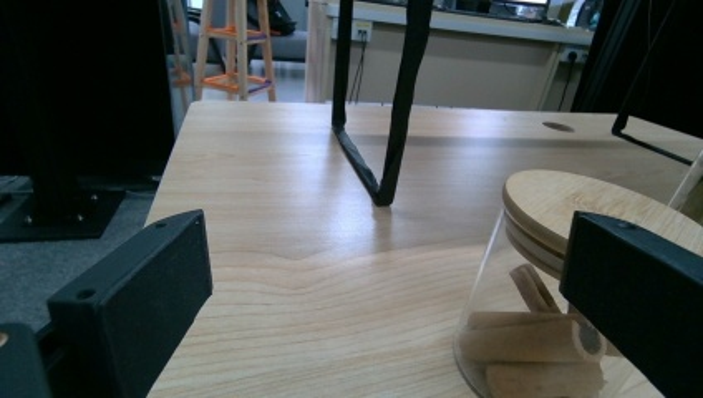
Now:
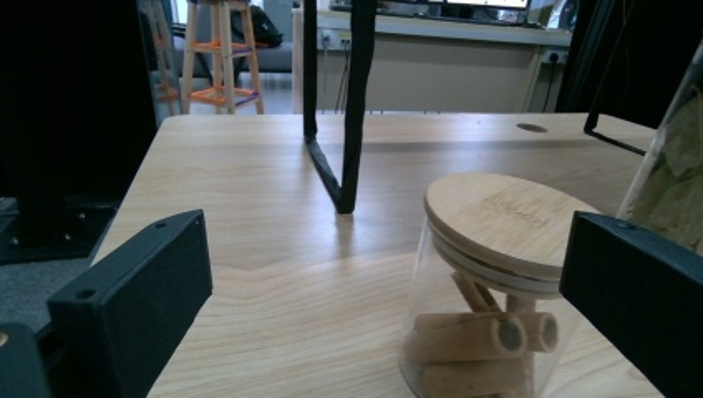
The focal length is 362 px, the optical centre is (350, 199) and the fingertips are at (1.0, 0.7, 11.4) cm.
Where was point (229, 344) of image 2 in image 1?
[283, 334]
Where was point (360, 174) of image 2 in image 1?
[401, 167]
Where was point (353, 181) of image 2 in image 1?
[395, 174]
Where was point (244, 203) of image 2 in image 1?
[280, 191]
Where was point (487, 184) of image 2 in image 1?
[563, 183]
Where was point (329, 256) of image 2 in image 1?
[371, 248]
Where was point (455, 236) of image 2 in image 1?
[549, 235]
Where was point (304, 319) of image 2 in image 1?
[354, 311]
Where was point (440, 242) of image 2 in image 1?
[525, 241]
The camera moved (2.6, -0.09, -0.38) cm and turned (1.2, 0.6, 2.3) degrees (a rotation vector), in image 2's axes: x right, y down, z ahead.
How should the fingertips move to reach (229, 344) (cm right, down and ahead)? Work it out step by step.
Same point in image 1: (283, 334)
Lens distortion: small
With the camera's turn undone = (283, 334) rotated by (-1.2, -0.6, -2.3) degrees = (284, 346)
Parallax in x = 284 - 229 = 55 px
Pixels from centre = 284 - 350 = -66 px
Depth = (focal length · move right - pixels from centre · move ahead) / parallax = (362 · 2.6 - (-66) · (-0.38)) / 55 = (941.2 - 25.08) / 55 = 916.12 / 55 = 16.7 cm
Right of the camera = (x - centre x) · depth / focal length = (229 - 350) · 16.7 / 362 = -5.6 cm
Down from the camera = (y - centre y) · depth / focal length = (344 - 199) · 16.7 / 362 = 6.7 cm
From the fingertips = (right, down, depth) - fingertips = (-5.6, 6.7, 16.7) - (1.0, 0.7, 11.4) = (-6.6, 6.0, 5.3) cm
Would closing now pinch that exact spot? no
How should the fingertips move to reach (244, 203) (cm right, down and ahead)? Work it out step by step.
Same point in image 1: (280, 191)
Lens distortion: small
With the camera's turn undone = (280, 191) rotated by (-1.2, -0.6, -2.3) degrees = (276, 201)
Parallax in x = 276 - 244 = 32 px
Pixels from centre = 276 - 350 = -74 px
Depth = (focal length · move right - pixels from centre · move ahead) / parallax = (362 · 2.6 - (-74) · (-0.38)) / 32 = (941.2 - 28.12) / 32 = 913.08 / 32 = 28.5 cm
Right of the camera = (x - centre x) · depth / focal length = (244 - 350) · 28.5 / 362 = -8.3 cm
Down from the camera = (y - centre y) · depth / focal length = (203 - 199) · 28.5 / 362 = 0.3 cm
From the fingertips = (right, down, depth) - fingertips = (-8.3, 0.3, 28.5) - (1.0, 0.7, 11.4) = (-9.3, -0.4, 17.1) cm
Would closing now pinch that exact spot? no
